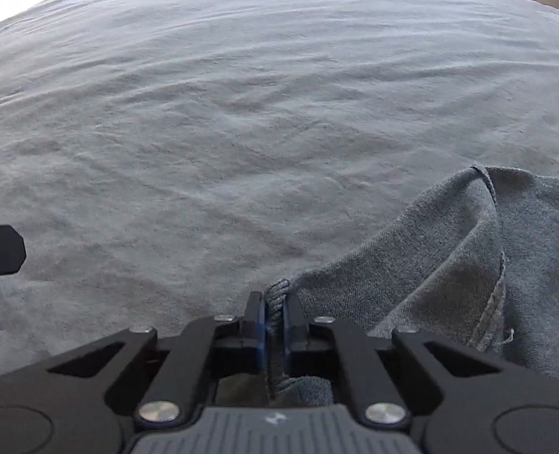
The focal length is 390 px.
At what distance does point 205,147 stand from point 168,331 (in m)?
0.142

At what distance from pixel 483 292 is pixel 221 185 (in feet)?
0.524

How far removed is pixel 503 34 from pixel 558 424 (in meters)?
0.668

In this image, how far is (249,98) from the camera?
1.021ft

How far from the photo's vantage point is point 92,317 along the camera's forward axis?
0.167 metres

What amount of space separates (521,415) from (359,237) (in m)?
0.154

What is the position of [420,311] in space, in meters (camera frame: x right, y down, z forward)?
(0.057, 0.035, 0.147)

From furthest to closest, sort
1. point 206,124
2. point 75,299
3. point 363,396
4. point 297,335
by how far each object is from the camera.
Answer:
1. point 206,124
2. point 75,299
3. point 297,335
4. point 363,396

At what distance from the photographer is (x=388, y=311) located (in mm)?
153

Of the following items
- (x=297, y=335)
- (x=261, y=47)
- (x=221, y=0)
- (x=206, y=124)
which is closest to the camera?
(x=297, y=335)

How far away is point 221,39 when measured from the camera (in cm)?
41.8

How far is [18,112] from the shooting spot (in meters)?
0.315

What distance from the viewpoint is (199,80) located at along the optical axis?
336mm

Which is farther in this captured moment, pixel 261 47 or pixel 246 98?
pixel 261 47

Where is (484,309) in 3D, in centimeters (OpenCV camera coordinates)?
(8.4, 3.5, 14.0)

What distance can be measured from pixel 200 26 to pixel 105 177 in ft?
1.048

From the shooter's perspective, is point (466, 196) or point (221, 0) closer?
point (466, 196)

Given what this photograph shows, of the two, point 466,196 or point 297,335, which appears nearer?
point 297,335

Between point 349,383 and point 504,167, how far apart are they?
0.226 meters

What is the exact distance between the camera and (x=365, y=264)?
0.561ft

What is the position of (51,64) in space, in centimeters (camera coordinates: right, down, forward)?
(-29.6, -20.8, 40.3)

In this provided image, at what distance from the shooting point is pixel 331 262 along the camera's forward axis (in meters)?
0.174

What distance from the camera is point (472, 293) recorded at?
145mm
